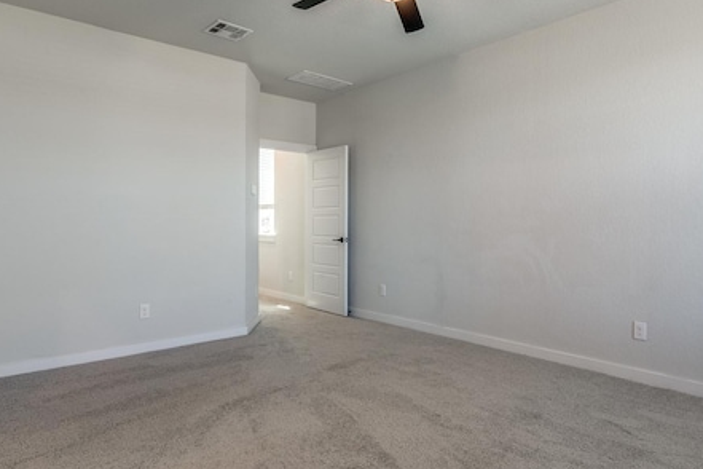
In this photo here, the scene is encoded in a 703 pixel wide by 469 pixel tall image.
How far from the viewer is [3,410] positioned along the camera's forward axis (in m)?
3.02

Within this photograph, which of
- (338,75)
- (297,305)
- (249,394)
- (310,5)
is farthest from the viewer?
(297,305)

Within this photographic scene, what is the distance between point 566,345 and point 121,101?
4273mm

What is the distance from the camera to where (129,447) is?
2508 mm

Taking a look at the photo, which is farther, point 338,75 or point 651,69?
point 338,75

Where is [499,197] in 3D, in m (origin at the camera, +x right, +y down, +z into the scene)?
(1.36, -0.35, 4.07)

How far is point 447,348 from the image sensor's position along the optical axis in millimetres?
4198

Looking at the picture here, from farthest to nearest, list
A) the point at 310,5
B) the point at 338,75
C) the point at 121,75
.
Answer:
the point at 338,75, the point at 121,75, the point at 310,5

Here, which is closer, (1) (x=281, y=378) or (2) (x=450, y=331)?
(1) (x=281, y=378)

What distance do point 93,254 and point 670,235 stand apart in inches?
175

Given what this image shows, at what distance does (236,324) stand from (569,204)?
3.34 meters

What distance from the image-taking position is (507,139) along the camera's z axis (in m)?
3.98

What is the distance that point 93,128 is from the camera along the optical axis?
12.9ft

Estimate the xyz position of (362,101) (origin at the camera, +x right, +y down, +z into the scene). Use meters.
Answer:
(0.15, -1.62, 5.44)

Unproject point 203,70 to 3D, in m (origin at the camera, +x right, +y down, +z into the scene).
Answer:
(-1.42, -1.60, 4.47)

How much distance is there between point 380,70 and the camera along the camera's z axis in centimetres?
483

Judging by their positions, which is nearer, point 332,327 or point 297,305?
point 332,327

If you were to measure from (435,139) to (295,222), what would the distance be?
2.75 meters

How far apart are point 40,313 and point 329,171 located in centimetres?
325

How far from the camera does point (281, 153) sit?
6.89 meters

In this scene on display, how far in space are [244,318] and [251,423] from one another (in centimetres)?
214

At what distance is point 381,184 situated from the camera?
5290 mm

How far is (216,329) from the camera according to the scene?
466 centimetres
